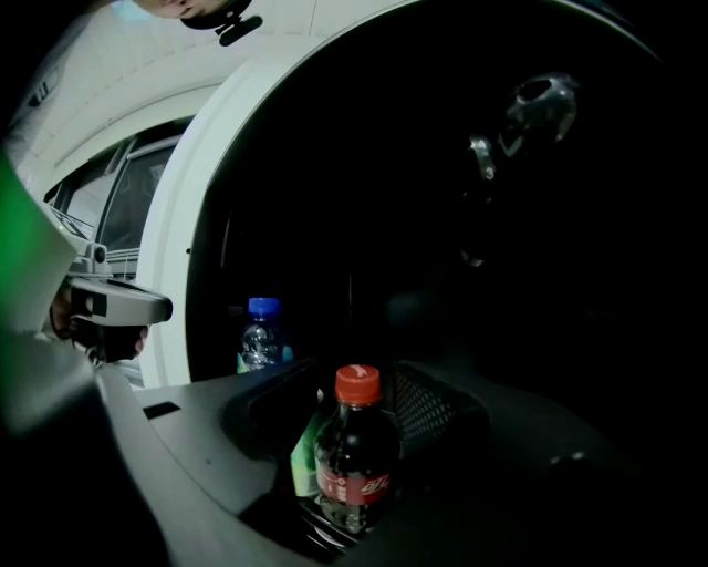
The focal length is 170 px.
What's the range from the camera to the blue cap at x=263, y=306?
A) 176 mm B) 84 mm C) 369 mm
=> A
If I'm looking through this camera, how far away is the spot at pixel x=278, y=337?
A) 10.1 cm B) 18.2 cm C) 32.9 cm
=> B
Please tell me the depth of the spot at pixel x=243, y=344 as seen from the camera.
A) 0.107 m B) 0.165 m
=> B
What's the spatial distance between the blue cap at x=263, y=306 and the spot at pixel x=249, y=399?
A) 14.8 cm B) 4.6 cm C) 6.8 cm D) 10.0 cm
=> A
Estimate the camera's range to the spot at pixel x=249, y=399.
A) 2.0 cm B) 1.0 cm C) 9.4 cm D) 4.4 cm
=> D
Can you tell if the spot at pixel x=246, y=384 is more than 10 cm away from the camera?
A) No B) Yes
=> A
